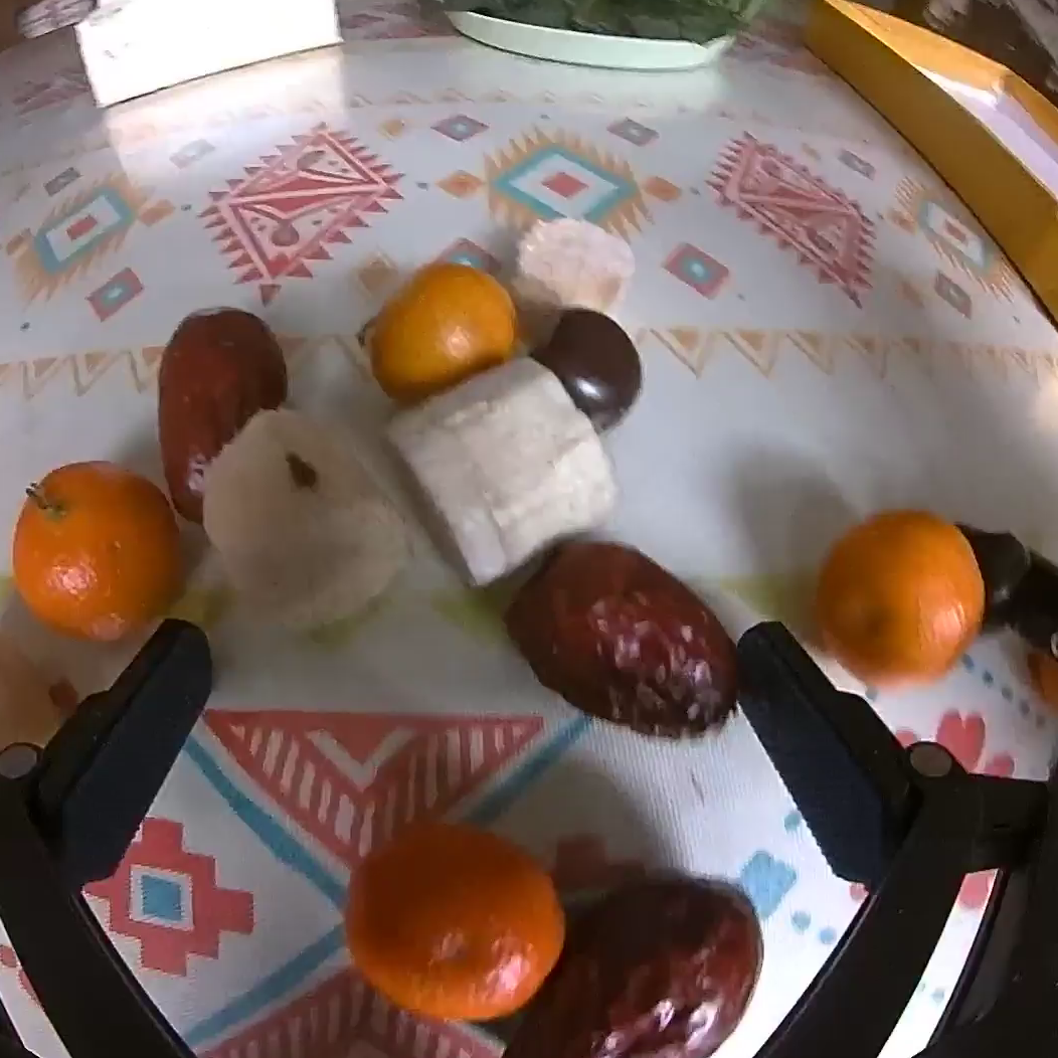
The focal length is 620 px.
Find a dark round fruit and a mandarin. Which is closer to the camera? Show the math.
Dark round fruit: at (595, 368), depth: about 12.6 cm
Mandarin: at (455, 921), depth: about 6.4 cm
Comparison: 6.4 < 12.6
Answer: mandarin
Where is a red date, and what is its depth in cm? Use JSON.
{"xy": [621, 635], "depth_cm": 9.1}
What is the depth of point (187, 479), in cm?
11.1
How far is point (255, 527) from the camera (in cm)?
9.4
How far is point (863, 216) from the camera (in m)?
0.201
